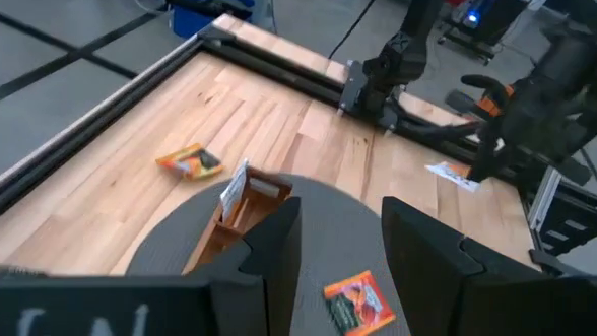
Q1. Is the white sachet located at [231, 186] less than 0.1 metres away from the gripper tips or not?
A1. no

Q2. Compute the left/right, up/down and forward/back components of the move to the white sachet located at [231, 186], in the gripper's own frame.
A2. 0.102 metres left, 0.102 metres down and 0.238 metres forward

